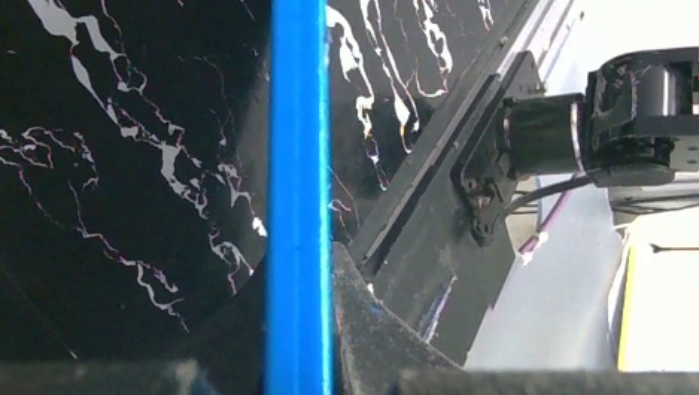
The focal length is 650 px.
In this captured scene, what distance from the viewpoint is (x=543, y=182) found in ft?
1.946

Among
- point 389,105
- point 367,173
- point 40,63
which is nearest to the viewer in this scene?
point 40,63

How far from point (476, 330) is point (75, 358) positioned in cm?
32.0

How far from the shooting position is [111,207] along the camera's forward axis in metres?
0.231

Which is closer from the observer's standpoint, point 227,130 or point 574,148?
point 227,130

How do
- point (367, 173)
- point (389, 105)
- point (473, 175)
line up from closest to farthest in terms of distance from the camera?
1. point (367, 173)
2. point (389, 105)
3. point (473, 175)

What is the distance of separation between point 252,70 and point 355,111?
0.084 metres

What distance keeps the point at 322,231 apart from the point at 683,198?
2.708ft

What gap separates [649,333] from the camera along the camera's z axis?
0.833 metres

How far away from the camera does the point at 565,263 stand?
0.660 m

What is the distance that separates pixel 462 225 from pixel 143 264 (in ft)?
0.904

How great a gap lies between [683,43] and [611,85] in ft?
1.096

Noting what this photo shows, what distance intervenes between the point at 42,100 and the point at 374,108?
20.8 centimetres

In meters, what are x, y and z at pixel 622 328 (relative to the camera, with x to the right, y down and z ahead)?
(0.320, 0.154, 0.775)

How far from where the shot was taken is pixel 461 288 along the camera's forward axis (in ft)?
1.510

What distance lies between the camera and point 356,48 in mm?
368

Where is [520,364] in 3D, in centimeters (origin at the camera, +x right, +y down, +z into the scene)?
(14.2, 13.9, 54.9)

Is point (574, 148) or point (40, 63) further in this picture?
point (574, 148)

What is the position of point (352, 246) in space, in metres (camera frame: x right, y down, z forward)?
(0.001, 0.027, 0.357)

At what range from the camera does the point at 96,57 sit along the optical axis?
0.746ft

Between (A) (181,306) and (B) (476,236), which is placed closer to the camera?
(A) (181,306)

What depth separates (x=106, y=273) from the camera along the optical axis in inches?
8.98

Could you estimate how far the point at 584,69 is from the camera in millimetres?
754
